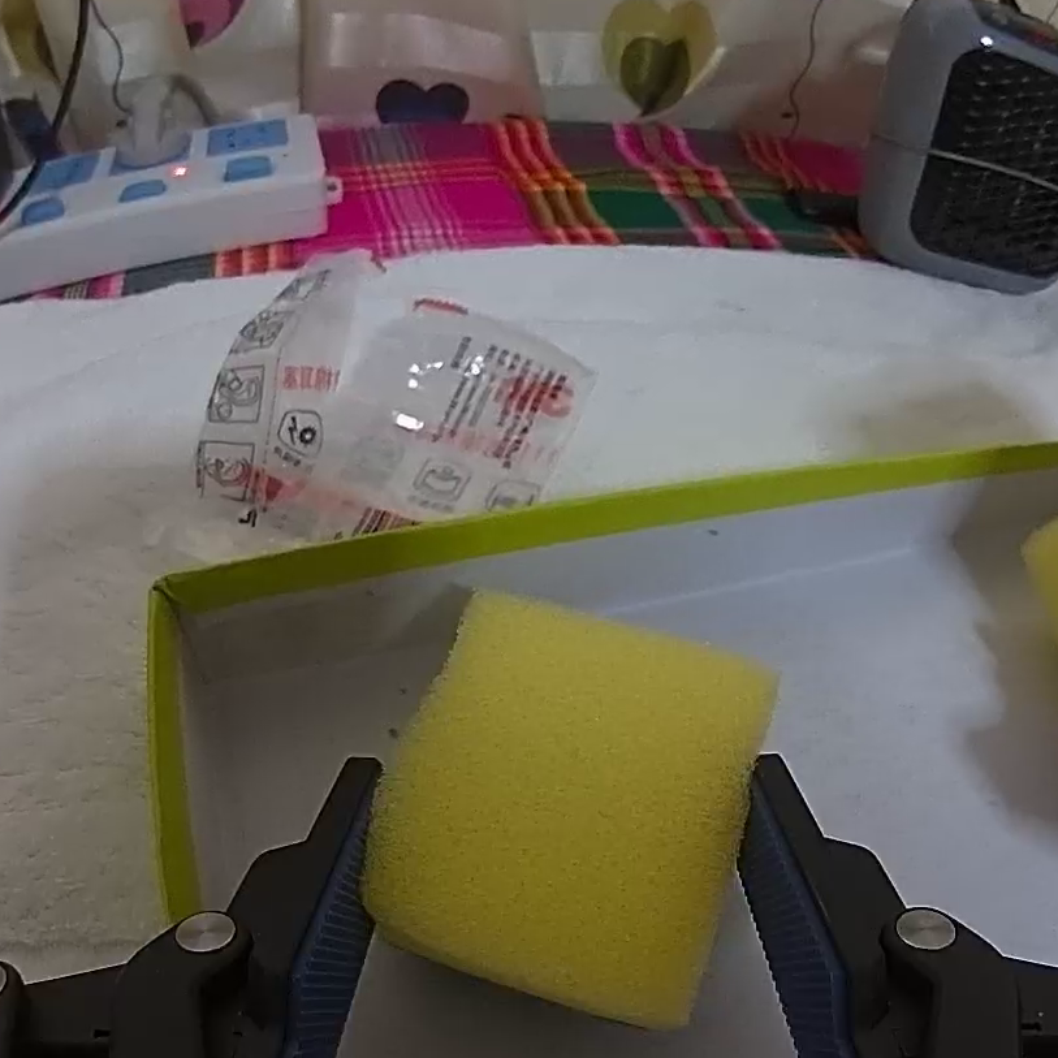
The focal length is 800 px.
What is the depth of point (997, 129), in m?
0.263
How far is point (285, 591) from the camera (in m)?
0.133
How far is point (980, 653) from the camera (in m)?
0.177
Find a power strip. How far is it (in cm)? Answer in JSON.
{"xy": [234, 185], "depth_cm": 25.2}
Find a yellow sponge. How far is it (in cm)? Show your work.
Position in the image: (566, 785)
Opposite edges: (397, 755), (735, 854)
Apparent size = sqrt((735 - 397)^2 + (854 - 755)^2) = 352 px
True size ≈ 5.0 cm
Distance from the camera = focal length * true size / apparent size = 800 * 5.0 / 352 = 11.4 cm
